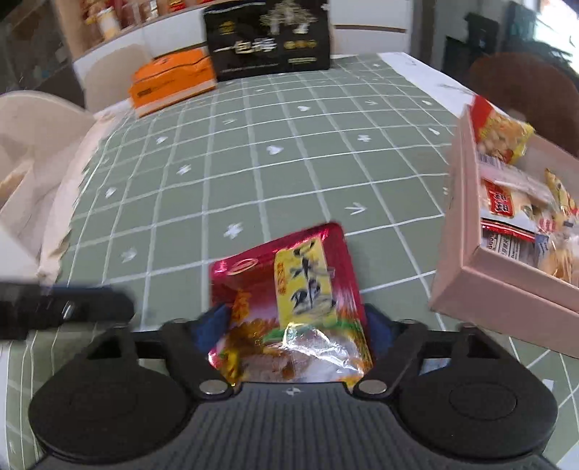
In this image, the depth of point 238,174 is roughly twenty-five centimetres.
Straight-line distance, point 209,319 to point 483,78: one hundred ten centimetres.
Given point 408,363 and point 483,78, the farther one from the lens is point 483,78.
